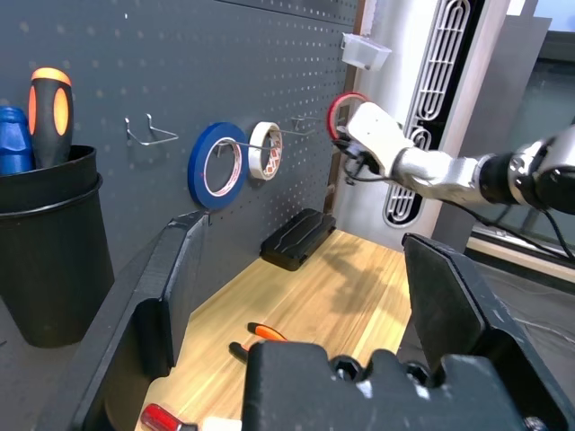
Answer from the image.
Depth estimate for point (108,22), please.
Answer:
It's roughly 299 millimetres from the lens.
Estimate depth: point (66,175).
Answer:
I'd estimate 229 millimetres.
distance from camera to point (78,374)?
Answer:
63 millimetres from the camera.
